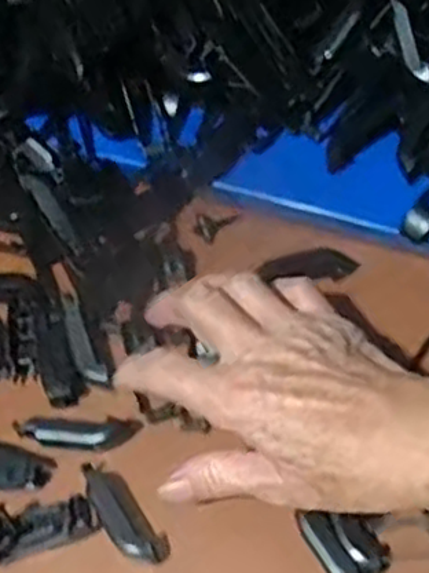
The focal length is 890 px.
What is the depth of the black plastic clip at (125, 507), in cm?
40.6
